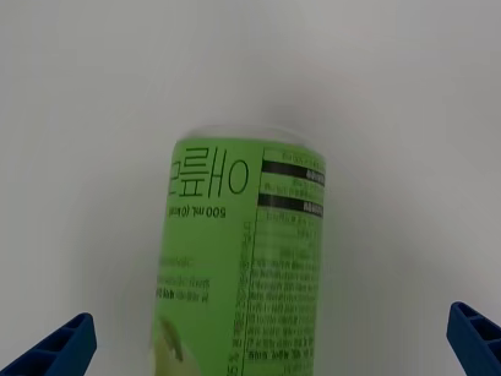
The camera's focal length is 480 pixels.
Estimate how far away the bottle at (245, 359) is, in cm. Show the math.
Physical size ≈ 5.8 cm
Endpoints: (152, 353), (312, 364)
Size in pixels = √((312 − 152)² + (364 − 353)²) = 160 px
Distance = focal length × physical size / size in pixels = 480 × 5.8 / 160 = 17.4 cm
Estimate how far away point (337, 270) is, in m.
0.220
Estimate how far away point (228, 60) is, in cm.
25.3
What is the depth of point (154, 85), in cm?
25.6
